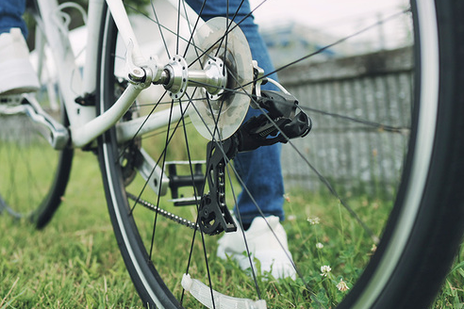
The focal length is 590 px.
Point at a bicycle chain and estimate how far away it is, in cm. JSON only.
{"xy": [163, 212], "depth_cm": 99.4}
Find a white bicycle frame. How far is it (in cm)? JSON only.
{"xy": [96, 5], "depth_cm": 115.3}
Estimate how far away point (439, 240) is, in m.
0.569
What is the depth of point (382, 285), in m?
0.602
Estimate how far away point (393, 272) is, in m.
0.594
